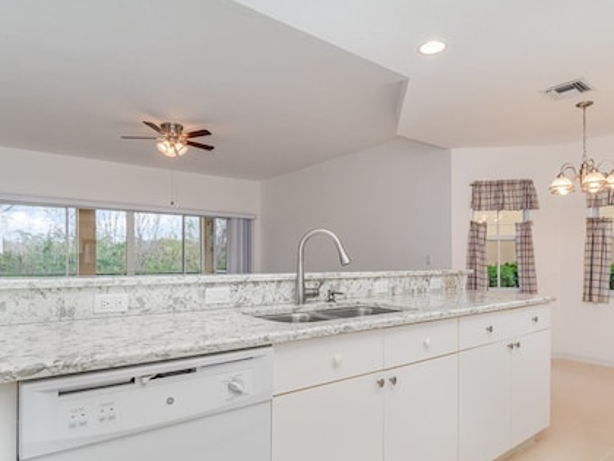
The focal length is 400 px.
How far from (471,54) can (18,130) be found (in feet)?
16.3

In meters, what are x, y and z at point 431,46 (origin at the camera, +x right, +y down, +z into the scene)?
(0.74, -1.07, 2.42)

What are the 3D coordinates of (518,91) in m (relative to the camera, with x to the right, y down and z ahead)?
(1.61, -1.04, 3.08)

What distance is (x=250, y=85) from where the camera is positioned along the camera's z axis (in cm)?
355

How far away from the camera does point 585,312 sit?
4318mm

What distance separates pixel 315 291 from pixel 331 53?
1.74 m

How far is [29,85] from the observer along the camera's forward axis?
3.62m

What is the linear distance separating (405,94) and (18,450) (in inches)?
122

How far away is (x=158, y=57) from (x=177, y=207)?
13.2 feet

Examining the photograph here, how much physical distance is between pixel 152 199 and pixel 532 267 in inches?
220

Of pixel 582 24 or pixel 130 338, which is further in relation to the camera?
pixel 582 24

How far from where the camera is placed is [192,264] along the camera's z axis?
23.6 ft

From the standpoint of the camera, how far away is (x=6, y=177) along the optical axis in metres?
5.60

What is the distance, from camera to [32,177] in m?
5.77

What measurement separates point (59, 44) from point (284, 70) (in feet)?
5.05

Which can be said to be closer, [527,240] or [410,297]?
[410,297]

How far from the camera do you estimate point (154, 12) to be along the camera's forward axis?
8.24 ft

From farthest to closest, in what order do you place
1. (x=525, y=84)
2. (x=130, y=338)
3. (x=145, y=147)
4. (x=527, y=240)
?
(x=145, y=147), (x=527, y=240), (x=525, y=84), (x=130, y=338)

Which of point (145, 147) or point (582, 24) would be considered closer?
point (582, 24)

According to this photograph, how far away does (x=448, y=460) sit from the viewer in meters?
1.73

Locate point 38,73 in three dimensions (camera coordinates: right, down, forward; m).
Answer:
(-2.10, -1.21, 3.38)

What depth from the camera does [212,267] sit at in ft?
24.5

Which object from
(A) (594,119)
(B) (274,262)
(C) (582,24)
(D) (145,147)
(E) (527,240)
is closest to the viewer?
(C) (582,24)
